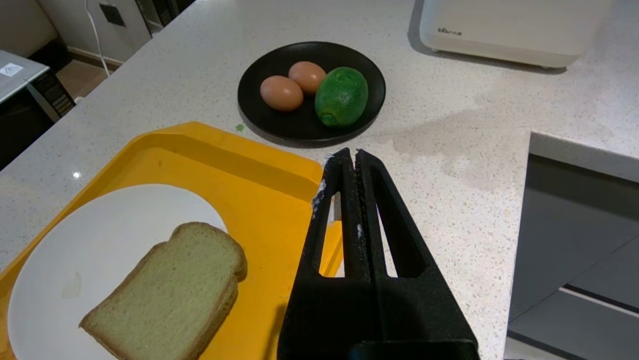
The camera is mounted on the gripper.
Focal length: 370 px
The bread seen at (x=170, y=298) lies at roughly 33.2 cm from the camera.
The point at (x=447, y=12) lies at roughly 50.9 cm from the camera.
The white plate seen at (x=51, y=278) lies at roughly 35.6 cm from the camera.
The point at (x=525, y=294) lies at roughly 86.2 cm from the camera.
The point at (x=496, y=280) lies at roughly 36.4 cm from the camera.
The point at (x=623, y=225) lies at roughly 57.1 cm from the camera.
